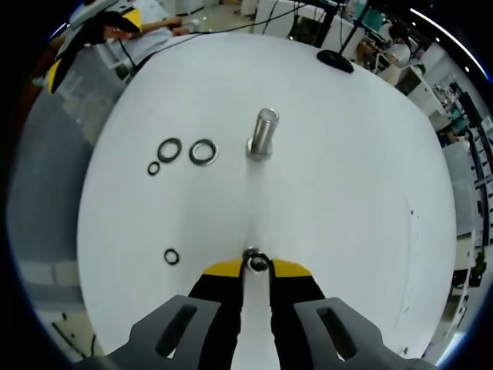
I want to know how far the small washer seen at (x=201, y=162) is from the camera. Roughly is fine.
approximately 7 in
teleop here, will the small washer seen at (x=201, y=162) fit between the pads at 0.6 in open?
no
